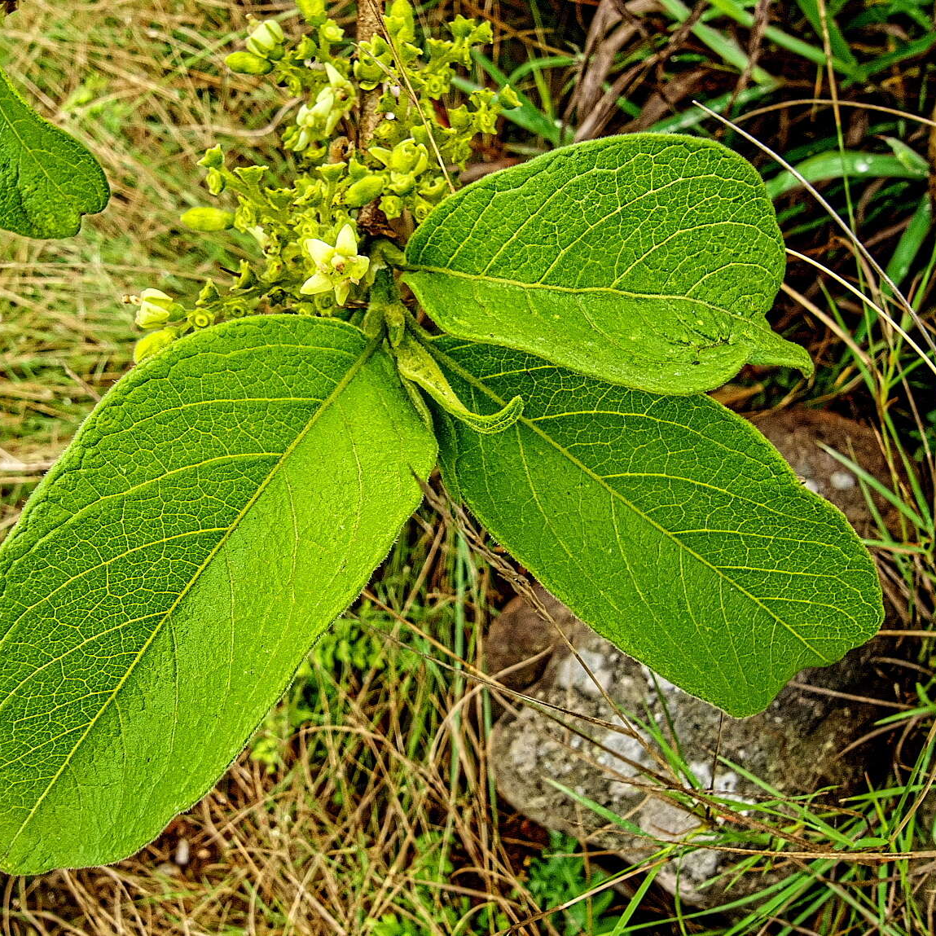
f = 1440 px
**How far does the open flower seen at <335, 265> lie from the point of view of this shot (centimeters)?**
20.7

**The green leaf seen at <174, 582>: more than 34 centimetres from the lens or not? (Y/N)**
N.

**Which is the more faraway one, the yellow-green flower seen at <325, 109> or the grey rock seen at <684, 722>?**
grey rock

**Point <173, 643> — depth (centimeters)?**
19.9

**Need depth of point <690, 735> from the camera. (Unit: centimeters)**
33.0

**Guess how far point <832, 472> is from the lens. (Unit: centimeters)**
32.9

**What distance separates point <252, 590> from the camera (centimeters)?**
20.1

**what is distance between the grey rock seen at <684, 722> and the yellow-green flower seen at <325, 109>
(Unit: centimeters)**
17.8

